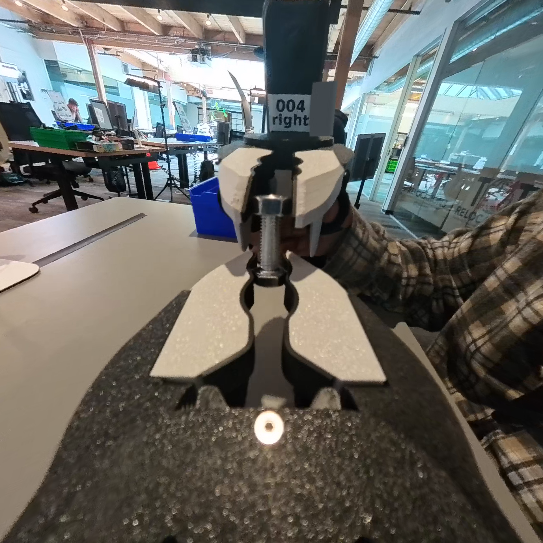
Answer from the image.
Let me know the depth of the spot at (130, 193). (in centimeters)
340.5
I need the actual distance from the spot at (243, 6) to the spot at (97, 269), not the on-screen one. (in centimeters)
447.8
the camera and the spot at (44, 227) less than 20 cm apart?
no
What depth would a depth sensor at the camera report for the spot at (42, 247)? (in centimeters)
41.8
